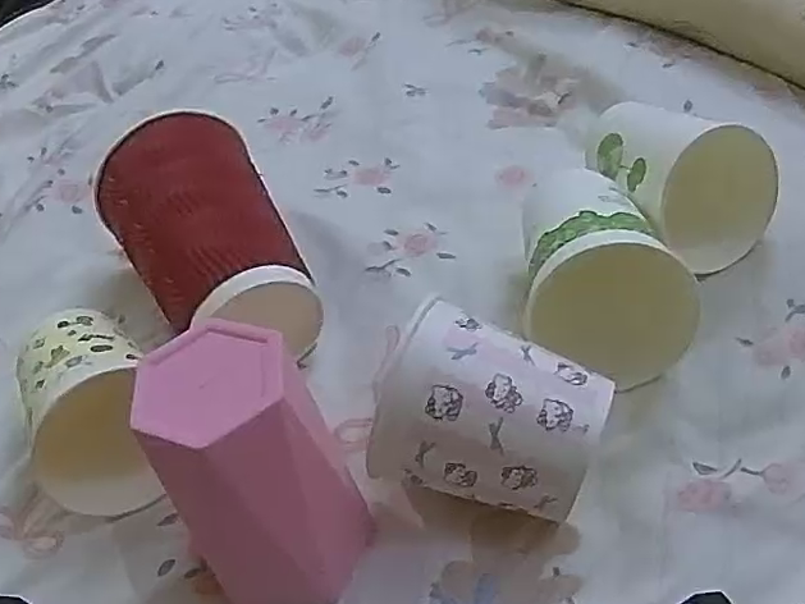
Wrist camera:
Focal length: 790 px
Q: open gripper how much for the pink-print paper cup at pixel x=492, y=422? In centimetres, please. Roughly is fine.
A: about 7 cm
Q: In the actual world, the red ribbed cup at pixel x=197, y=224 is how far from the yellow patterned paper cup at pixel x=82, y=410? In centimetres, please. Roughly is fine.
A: about 10 cm
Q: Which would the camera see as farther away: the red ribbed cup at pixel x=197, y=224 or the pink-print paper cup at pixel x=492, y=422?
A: the red ribbed cup
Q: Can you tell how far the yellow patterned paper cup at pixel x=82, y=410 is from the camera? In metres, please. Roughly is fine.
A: about 0.28 m
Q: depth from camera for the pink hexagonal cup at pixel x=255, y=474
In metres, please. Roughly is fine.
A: about 0.23 m
